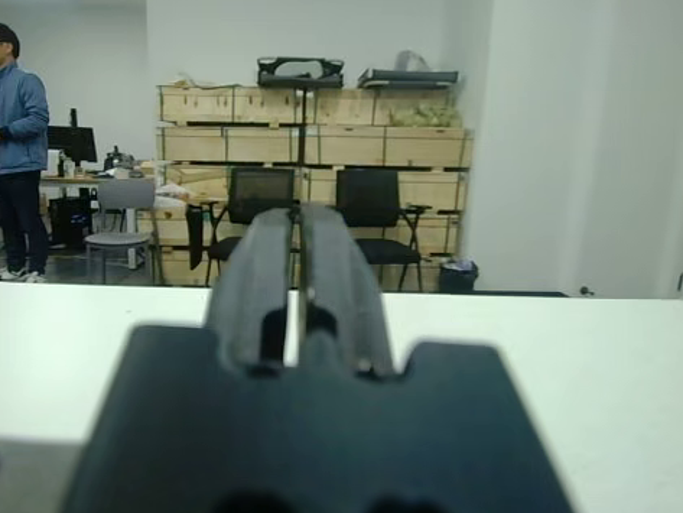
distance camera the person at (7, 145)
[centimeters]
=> 209.7 centimeters.
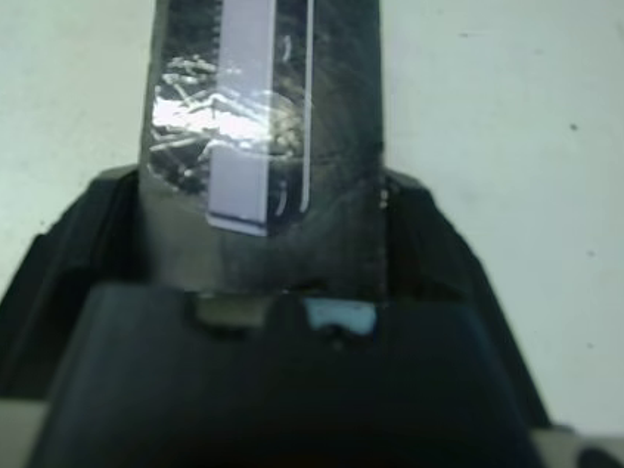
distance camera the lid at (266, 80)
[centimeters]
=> 10.0 centimeters.
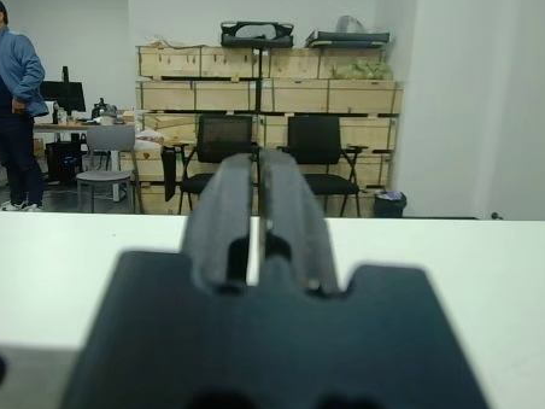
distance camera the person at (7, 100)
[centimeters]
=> 222.2 centimeters.
